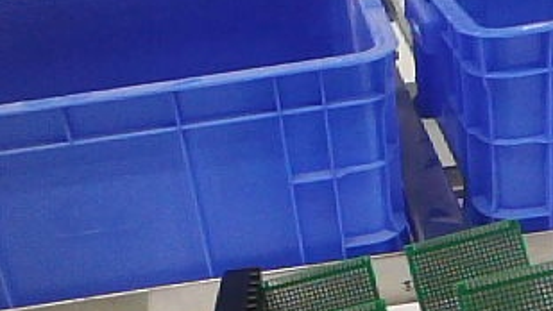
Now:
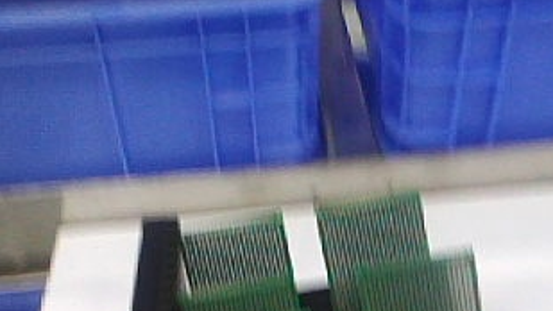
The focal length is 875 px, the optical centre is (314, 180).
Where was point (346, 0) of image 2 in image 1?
[428, 124]
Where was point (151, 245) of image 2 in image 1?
[230, 290]
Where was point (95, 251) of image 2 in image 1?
out of view
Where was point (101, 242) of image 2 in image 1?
out of view
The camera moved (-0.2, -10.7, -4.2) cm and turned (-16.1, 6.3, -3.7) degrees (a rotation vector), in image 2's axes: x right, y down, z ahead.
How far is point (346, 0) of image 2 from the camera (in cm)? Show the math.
Match in image 1: (428, 124)
Lens distortion: small
Corrected for the turn = (428, 124) rotated by (16.1, -6.3, 3.7) degrees = (346, -128)
Shift in y = -128 - 0 = -128 px
Pixels from centre = -128 - 180 = -308 px
Depth = (focal length × move down - pixels from centre × move ahead) / shift = (875 × (-10.7) - (-308) × (-4.2)) / (-128) = (-9362.5 - 1293.6) / (-128) = -10656.1 / (-128) = 83.3 cm
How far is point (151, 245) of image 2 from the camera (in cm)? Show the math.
Match in image 1: (230, 290)
Lens distortion: small
Corrected for the turn = (230, 290) rotated by (16.1, -6.3, 3.7) degrees = (131, 33)
Shift in y = 33 - 245 = -212 px
Pixels from centre = 33 - 180 = -147 px
Depth = (focal length × move down - pixels from centre × move ahead) / shift = (875 × (-10.7) - (-147) × (-4.2)) / (-212) = (-9362.5 - 617.4) / (-212) = -9979.9 / (-212) = 47.1 cm
